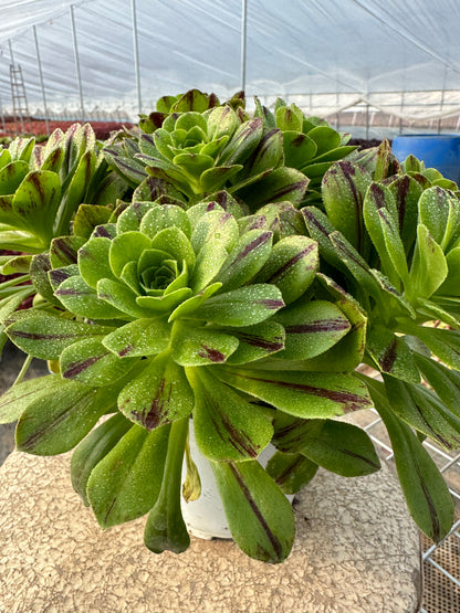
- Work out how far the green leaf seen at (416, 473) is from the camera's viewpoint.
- 51.3 cm
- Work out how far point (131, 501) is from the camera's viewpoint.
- 48.6 cm
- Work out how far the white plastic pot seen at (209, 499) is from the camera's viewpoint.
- 61.2 cm
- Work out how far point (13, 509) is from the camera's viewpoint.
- 69.6 cm
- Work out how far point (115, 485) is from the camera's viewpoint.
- 49.0 cm
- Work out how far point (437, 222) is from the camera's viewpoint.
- 48.5 cm
